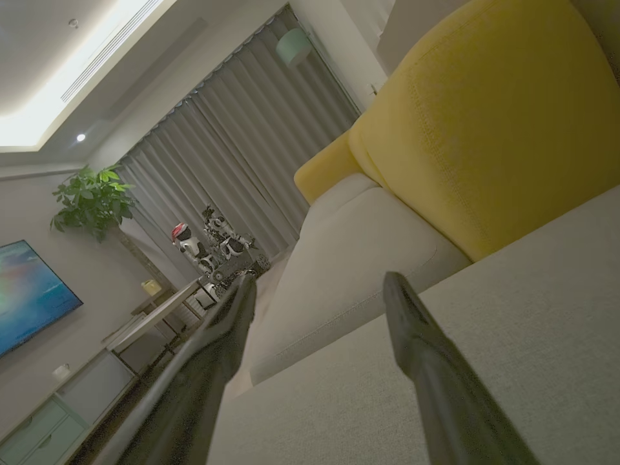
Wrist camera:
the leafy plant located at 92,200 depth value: 3.20 m.
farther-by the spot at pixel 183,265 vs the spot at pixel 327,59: 0.92 m.
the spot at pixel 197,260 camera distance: 3.75 m.
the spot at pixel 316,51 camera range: 3.50 m.
